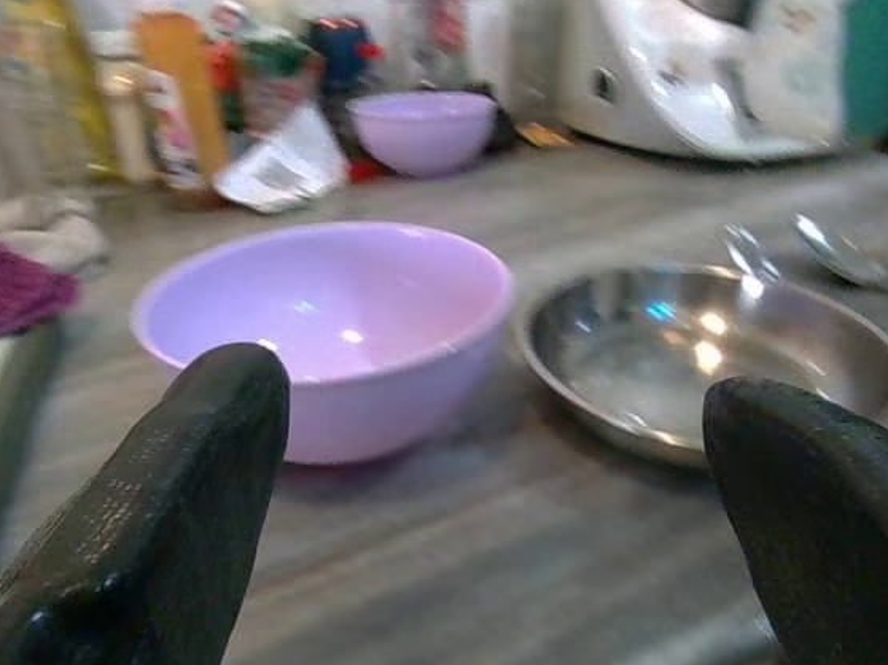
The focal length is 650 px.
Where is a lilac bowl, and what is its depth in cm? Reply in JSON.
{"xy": [325, 328], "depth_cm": 30.5}
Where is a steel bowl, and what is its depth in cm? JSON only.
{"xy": [718, 342], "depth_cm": 31.4}
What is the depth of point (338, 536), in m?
0.224
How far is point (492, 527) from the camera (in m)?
0.227
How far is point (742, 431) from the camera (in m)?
0.089
